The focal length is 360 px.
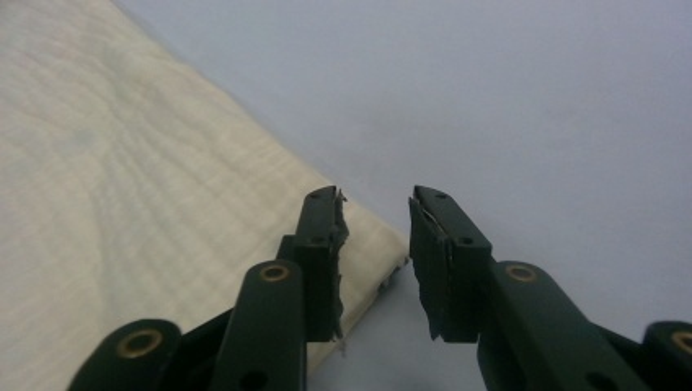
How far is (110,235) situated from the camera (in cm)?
14.1

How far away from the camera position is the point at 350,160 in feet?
0.489

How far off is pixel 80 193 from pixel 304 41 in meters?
0.129

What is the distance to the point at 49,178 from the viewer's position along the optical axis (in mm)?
157

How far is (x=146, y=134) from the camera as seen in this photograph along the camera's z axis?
16.5 cm

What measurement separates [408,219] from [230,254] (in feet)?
0.212

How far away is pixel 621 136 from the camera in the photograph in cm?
14.6

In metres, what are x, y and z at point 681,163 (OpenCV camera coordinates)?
(0.131, -0.012, 0.138)

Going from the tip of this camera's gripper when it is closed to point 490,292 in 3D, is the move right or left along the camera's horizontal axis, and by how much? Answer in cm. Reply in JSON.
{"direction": "right", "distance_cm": 1.9}

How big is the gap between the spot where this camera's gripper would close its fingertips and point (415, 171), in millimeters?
40

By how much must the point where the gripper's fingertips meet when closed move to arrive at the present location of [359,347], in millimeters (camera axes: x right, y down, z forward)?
(-4, 43, 1)

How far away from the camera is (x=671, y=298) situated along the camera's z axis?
114 mm

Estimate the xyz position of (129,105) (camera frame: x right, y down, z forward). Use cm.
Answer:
(-10.7, -4.5, 17.5)

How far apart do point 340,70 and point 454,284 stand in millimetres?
133

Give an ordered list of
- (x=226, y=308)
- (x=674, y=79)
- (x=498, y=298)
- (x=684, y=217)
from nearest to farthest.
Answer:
(x=498, y=298) → (x=226, y=308) → (x=684, y=217) → (x=674, y=79)

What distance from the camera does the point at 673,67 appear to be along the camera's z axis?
0.532ft

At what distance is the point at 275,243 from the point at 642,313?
0.120 meters

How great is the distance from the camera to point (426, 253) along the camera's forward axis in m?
0.085

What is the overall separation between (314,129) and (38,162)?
0.420 feet

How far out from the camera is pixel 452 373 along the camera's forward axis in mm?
108

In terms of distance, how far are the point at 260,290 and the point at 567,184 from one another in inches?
4.97

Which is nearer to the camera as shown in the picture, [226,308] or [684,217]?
[226,308]

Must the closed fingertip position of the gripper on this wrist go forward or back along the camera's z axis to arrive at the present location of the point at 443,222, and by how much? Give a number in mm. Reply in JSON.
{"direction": "back", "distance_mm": 32}

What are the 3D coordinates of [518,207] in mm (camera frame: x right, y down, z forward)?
(65, 5, 133)

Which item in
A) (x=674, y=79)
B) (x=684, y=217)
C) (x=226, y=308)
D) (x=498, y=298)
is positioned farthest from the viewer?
(x=674, y=79)

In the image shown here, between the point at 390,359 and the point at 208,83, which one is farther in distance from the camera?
the point at 208,83
